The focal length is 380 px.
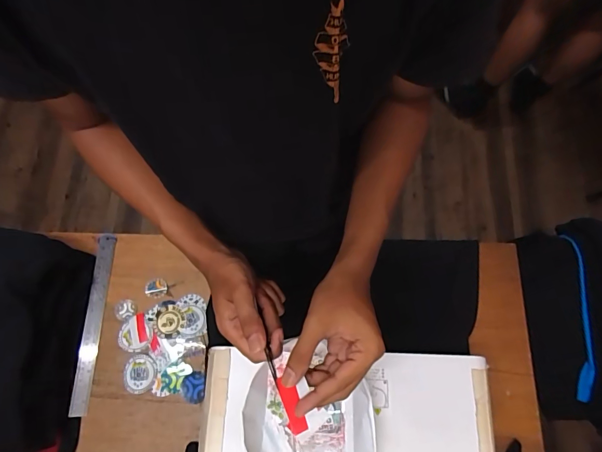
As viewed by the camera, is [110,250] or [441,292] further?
[110,250]

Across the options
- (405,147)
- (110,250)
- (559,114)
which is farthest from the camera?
(559,114)

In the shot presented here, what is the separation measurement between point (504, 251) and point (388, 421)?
0.431 m

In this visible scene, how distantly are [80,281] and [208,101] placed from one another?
0.459 meters

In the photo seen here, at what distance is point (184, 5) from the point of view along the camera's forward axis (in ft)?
1.436

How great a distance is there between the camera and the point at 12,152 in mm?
1695

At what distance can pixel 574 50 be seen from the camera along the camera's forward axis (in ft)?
4.812

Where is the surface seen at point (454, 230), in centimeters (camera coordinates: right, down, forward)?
(63.4, 1.8, 156.1)

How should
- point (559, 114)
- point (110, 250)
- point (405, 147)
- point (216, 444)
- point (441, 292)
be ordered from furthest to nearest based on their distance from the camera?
point (559, 114)
point (110, 250)
point (441, 292)
point (216, 444)
point (405, 147)

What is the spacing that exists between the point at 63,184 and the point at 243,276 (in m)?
1.610

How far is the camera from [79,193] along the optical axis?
64.47 inches

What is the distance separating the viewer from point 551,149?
162.0cm

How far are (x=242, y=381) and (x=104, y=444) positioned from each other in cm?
32.9

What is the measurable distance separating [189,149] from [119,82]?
0.102 meters

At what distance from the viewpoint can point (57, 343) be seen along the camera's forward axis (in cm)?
62.9

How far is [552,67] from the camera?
1.527m

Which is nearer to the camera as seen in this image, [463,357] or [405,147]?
[405,147]

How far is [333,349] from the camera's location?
395 mm

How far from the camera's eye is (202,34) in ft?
1.475

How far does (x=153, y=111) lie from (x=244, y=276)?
0.221 m

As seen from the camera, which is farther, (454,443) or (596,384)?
(596,384)

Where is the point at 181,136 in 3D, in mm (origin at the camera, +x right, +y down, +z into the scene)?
(-144, -108, 457)

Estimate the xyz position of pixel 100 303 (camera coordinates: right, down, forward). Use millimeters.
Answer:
(-382, 147, 720)
